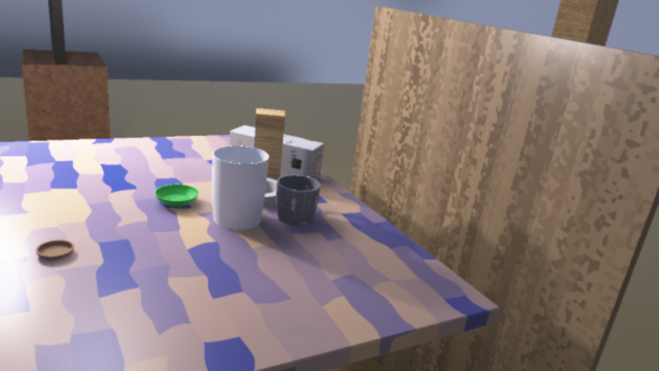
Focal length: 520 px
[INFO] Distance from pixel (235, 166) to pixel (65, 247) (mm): 293
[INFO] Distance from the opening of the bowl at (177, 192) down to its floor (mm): 17
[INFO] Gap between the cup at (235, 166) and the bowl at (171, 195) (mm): 46
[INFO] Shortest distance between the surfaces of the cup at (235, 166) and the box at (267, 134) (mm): 132
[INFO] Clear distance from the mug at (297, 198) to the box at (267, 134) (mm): 106
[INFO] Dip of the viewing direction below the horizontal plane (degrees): 21
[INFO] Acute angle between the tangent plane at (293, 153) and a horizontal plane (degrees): 90
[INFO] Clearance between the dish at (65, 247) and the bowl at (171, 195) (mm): 192
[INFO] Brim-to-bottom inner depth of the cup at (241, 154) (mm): 123
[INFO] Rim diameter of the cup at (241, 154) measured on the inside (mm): 97
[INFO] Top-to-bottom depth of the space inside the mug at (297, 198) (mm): 69
